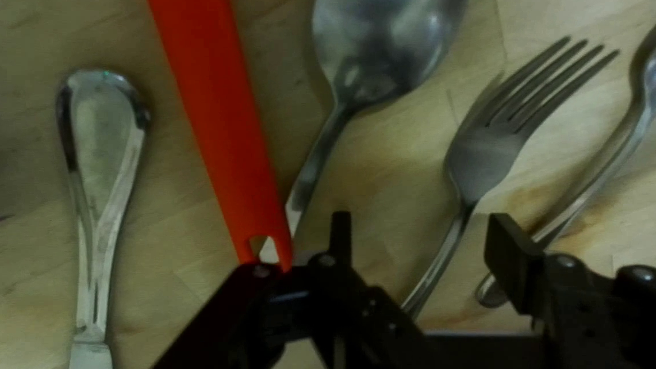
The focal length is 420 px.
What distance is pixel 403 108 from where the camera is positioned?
0.466ft

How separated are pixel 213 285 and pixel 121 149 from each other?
0.070 meters

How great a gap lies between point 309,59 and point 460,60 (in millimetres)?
48

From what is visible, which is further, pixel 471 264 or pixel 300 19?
pixel 471 264

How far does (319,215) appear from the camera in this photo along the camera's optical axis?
16.3 centimetres

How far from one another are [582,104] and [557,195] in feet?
0.132

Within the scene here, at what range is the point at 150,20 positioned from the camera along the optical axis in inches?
4.68

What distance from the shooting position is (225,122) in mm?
122

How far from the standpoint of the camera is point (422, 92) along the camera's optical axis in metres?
0.140

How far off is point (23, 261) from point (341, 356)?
0.130m

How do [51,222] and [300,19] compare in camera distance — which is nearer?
[300,19]

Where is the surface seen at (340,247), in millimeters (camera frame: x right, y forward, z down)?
(4, 133, 20)

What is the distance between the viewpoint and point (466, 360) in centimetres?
8.5

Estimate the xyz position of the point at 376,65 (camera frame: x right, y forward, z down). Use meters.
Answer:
(0.014, 0.119, -0.033)

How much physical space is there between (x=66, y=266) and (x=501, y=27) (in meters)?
0.175

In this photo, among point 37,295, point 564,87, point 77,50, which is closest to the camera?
point 77,50

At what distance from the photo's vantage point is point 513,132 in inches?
5.89

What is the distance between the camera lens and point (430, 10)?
0.113m

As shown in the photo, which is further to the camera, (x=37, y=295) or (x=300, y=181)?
(x=37, y=295)

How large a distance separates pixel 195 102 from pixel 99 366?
0.142m

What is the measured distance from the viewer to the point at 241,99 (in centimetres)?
12.2

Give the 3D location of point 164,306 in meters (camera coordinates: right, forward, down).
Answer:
(-0.069, 0.180, 0.052)

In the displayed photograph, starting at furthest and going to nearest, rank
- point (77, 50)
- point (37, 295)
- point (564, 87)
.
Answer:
point (37, 295) > point (564, 87) > point (77, 50)
